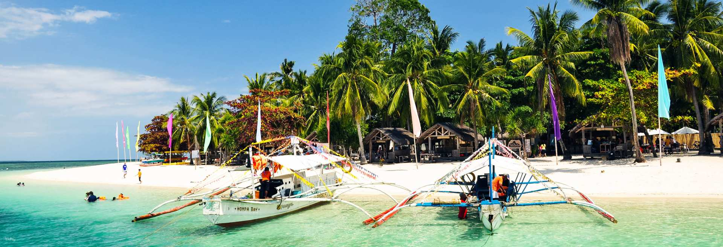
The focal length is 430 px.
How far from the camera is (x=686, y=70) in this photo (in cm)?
2434

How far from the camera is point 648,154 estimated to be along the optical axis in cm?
2823

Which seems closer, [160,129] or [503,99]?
[503,99]

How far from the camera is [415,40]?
139ft

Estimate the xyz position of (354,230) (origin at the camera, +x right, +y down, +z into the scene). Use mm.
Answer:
(-208, 3196, 12867)

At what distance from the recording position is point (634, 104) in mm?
23938

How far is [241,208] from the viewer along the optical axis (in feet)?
42.6

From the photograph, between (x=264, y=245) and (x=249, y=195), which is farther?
(x=249, y=195)

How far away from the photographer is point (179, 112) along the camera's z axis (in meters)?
55.2

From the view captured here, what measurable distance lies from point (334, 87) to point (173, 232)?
2188 centimetres

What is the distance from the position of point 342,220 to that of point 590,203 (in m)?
7.43

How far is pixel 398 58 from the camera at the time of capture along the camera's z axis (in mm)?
35625

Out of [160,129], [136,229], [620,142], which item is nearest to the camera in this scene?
[136,229]

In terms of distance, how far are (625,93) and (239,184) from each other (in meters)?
21.4

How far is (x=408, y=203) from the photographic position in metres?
13.1

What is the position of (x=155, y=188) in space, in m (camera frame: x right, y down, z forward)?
(-13.02, 4.08, 27.23)

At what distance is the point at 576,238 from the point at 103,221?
1586cm

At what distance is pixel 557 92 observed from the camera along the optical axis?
2755 cm

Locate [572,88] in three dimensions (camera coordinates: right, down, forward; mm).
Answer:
(13313, -2197, 27203)

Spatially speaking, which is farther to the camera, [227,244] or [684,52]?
[684,52]

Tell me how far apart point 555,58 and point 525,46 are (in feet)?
6.51

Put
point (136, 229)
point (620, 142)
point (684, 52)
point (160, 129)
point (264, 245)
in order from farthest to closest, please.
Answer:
point (160, 129)
point (620, 142)
point (684, 52)
point (136, 229)
point (264, 245)

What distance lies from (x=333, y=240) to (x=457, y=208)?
17.3 ft
